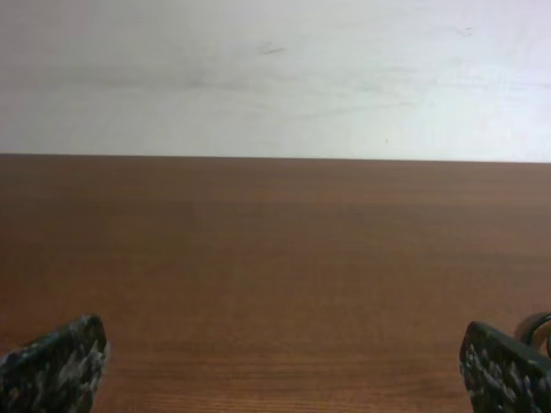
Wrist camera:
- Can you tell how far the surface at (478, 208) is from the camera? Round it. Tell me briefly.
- Roughly 48 centimeters.
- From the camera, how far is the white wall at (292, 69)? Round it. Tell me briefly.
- Looks like 57 centimeters.
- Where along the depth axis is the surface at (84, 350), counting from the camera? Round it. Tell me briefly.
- Somewhere near 9 centimeters.
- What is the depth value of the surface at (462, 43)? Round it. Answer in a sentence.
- I'd say 53 centimeters.
